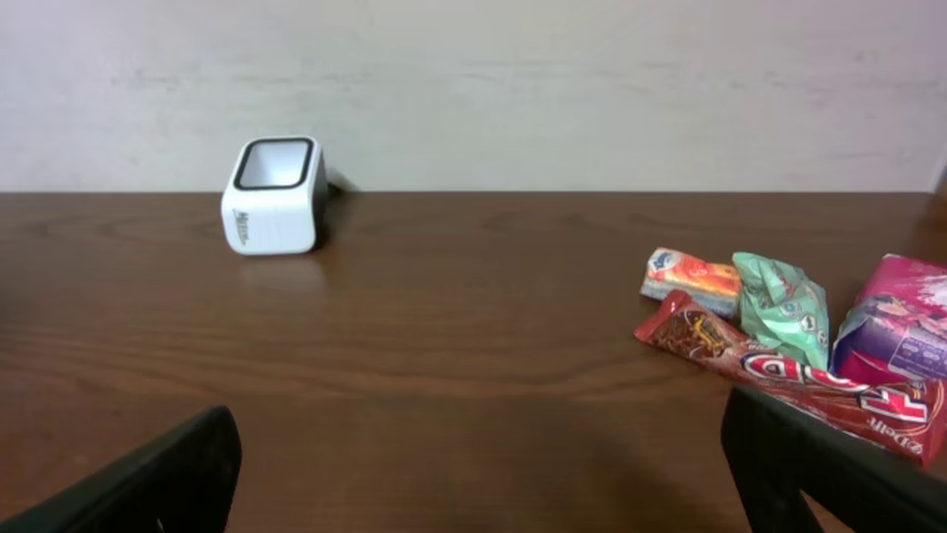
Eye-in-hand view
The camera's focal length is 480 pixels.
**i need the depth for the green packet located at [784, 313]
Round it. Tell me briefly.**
34 centimeters or so.

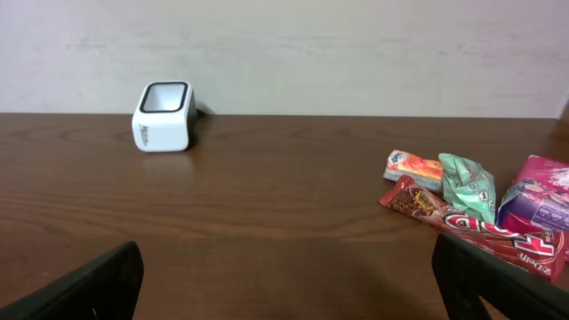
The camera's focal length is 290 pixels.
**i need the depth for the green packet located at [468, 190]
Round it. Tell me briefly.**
34 centimeters or so.

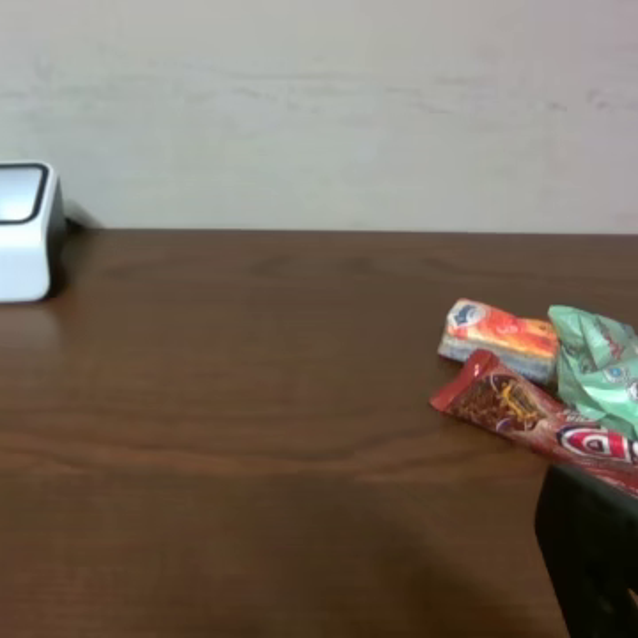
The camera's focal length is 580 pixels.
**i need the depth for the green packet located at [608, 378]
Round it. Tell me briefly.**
34 centimeters or so.

